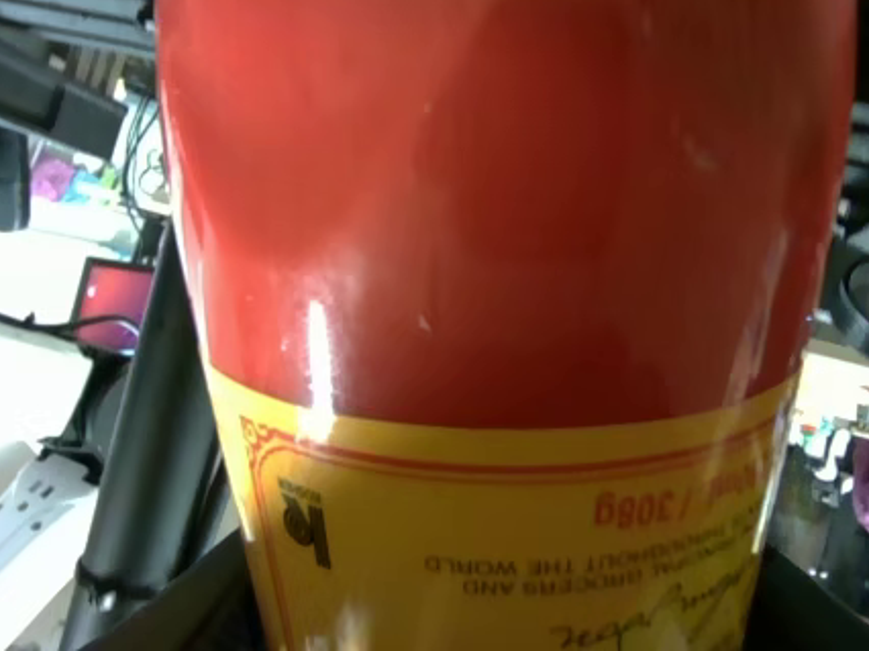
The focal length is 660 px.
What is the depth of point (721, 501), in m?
0.066
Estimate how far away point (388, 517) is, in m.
0.062
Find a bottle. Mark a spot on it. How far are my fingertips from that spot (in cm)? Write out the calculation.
Where the fingertips would meet: pixel (498, 524), depth ≈ 9.5 cm
Bottle: pixel (506, 223), depth ≈ 5.8 cm
Ahead = object depth − fingertip depth = 5.8 − 9.5 = -3.7 cm
Right of the fingertips ≈ 0.1 cm
Down from the fingertips ≈ -4.0 cm
Distance = √(ahead² + right² + down²) = √((-3.7)² + 0.1² + (-4.0)²) = 5.4 cm
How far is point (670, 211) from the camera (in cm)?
6.1
